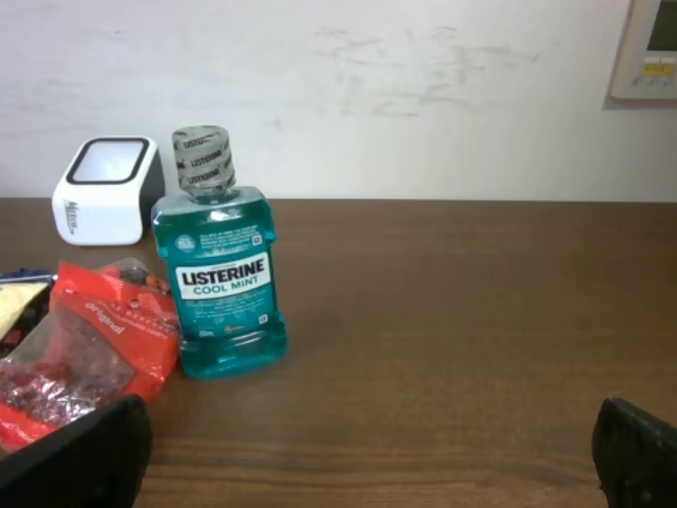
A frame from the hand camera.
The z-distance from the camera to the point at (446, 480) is 26.0cm.
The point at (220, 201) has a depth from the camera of 28.9cm.
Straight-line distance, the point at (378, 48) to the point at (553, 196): 31.3cm.
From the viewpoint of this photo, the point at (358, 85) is 55.6cm away.
